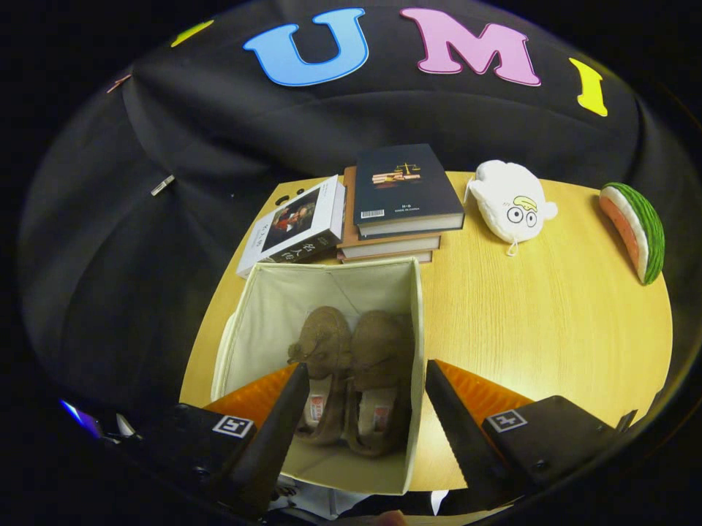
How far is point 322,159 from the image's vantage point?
67.9 cm

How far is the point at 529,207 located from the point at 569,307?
213 millimetres

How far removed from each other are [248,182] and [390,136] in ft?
1.681

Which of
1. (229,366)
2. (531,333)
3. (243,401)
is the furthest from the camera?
(531,333)

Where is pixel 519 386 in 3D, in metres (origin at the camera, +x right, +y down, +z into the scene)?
(0.238, 0.203, 0.235)

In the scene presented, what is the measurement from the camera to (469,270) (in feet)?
1.246

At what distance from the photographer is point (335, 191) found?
42.5 cm

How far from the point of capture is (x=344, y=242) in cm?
38.5

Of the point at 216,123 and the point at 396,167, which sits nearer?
the point at 396,167

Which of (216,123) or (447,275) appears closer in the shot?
(447,275)

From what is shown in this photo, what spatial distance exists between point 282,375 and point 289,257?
1.071 feet

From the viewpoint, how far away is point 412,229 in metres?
0.350

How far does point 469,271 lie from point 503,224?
114mm

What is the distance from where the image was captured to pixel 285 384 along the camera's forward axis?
0.373 feet

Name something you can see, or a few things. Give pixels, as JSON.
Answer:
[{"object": "open storage box", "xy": [415, 322]}]

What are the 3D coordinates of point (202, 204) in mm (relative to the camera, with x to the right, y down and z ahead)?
(-574, -263, 775)

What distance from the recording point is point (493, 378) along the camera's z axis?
0.259m

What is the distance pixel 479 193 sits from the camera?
1.202 ft
